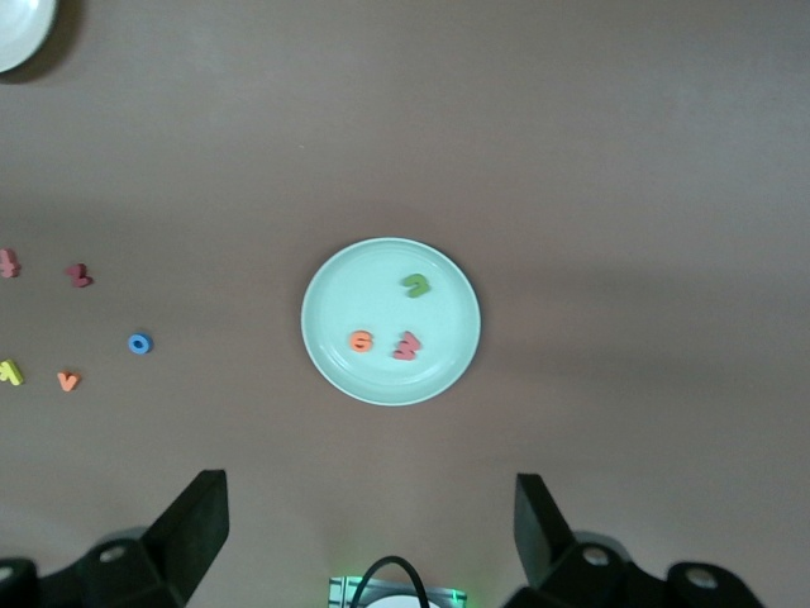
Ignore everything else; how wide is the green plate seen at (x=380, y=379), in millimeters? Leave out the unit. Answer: 200
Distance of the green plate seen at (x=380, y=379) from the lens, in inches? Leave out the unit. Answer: 23.1
